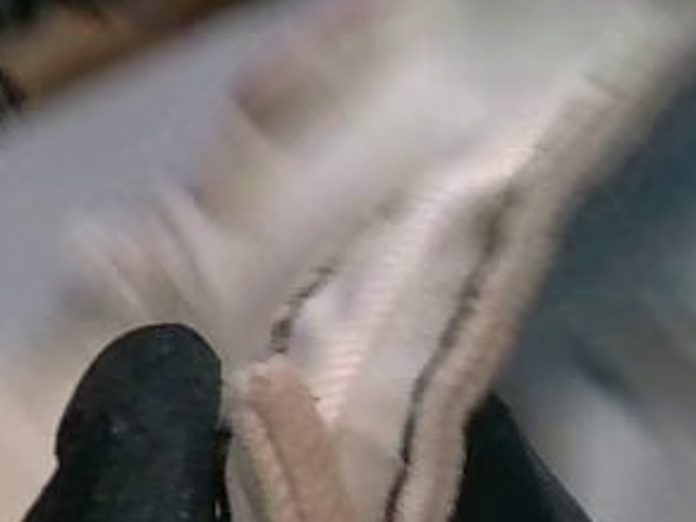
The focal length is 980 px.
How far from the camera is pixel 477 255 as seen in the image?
74mm

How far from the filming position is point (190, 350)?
7.8cm

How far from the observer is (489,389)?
0.066 meters

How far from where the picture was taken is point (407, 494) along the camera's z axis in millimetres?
62

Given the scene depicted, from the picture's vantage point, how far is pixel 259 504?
6.5 cm

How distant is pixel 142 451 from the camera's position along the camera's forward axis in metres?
0.065

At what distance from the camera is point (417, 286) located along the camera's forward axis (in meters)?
0.074
